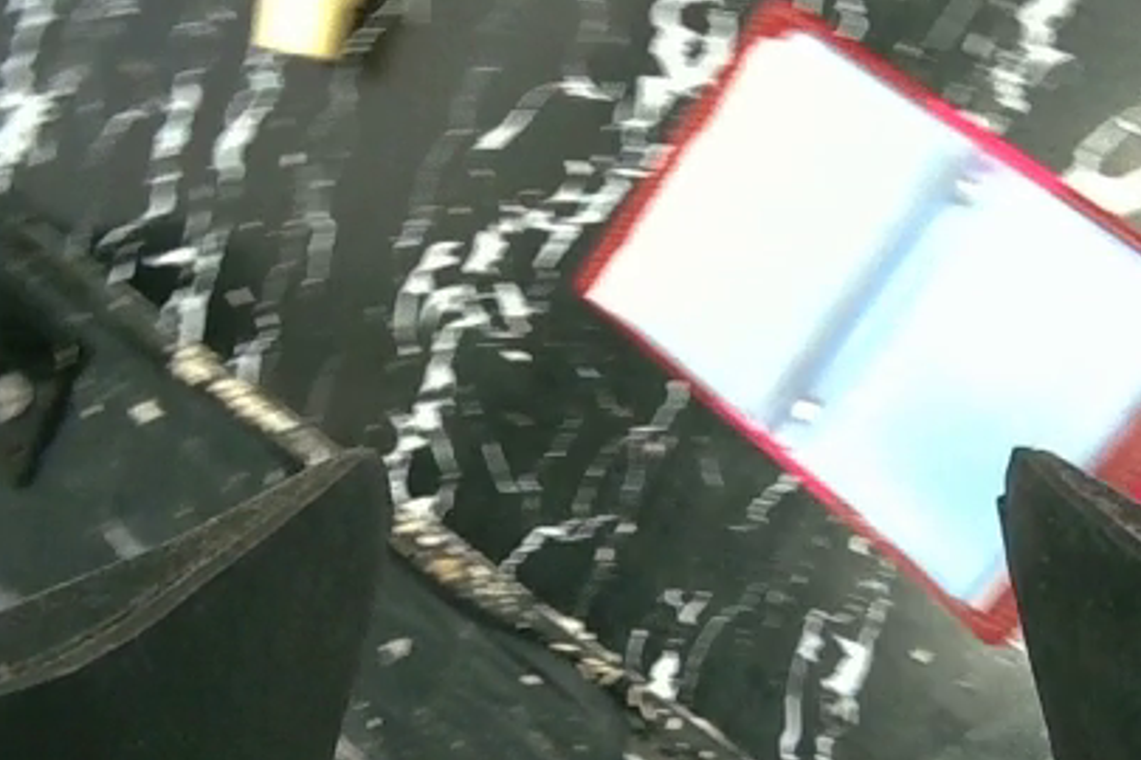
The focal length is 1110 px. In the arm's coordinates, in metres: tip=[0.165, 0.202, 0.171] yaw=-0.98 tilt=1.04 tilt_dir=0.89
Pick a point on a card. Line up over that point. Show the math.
Card: at (860, 274)
Going straight down, the gripper lands at: (956, 468)
Gap right in the image ≈ -0.025 m
Gap up in the image ≈ 0.051 m
Image right, in the arm's axes = (cos(yaw), sin(yaw)) = (cos(-0.98), sin(-0.98)) = (0.557, -0.830)
Image up, in the arm's axes = (-sin(yaw), cos(yaw)) = (0.830, 0.557)
Move = gap right × image right + gap up × image up = -0.025 × (0.557, -0.830) + 0.051 × (0.830, 0.557) = (0.028, 0.049) m
Target = tip + move = (0.165, 0.202) + (0.028, 0.049) = (0.193, 0.251) m
Distance to move = √(0.028² + 0.049²) = 0.056 m
Lined up before the move (within 0.02 m)? 0.056 ≥ 0.02, so no
